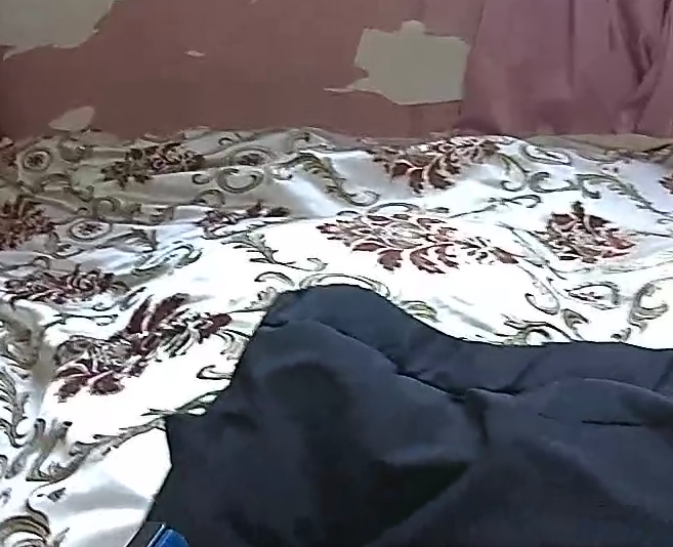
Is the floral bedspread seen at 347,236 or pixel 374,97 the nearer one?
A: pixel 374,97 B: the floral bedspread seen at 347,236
B
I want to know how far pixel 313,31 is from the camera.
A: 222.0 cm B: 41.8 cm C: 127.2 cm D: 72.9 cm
C
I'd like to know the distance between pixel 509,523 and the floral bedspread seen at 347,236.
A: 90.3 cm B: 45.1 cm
B
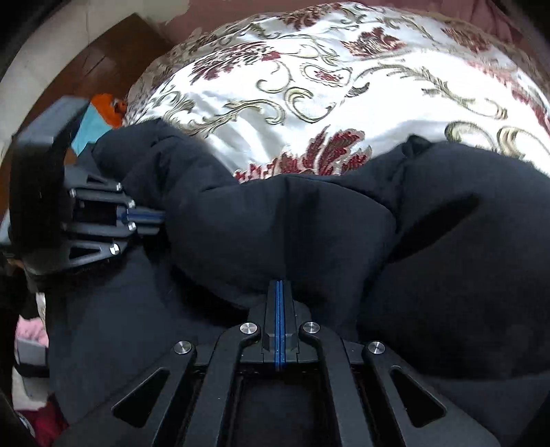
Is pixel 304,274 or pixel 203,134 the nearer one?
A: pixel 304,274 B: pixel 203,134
A
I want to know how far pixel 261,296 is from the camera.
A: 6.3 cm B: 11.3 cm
B
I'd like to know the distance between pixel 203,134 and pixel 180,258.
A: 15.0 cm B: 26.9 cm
A
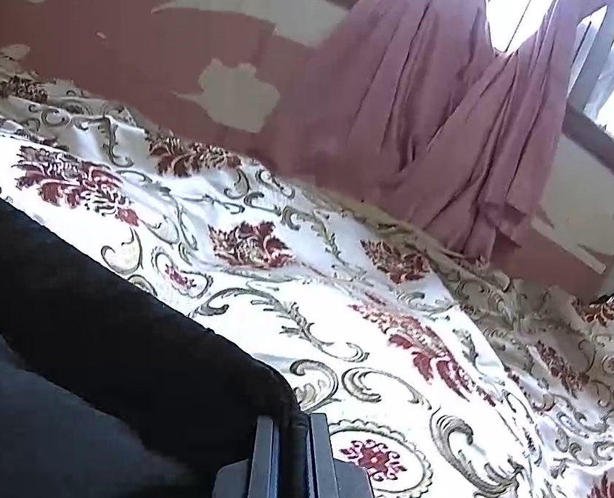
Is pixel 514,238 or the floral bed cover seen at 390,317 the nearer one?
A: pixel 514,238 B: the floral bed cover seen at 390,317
B
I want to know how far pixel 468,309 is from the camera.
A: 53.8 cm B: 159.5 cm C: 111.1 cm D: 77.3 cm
D
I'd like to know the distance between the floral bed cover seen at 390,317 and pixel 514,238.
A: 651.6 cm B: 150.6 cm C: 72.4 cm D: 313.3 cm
C
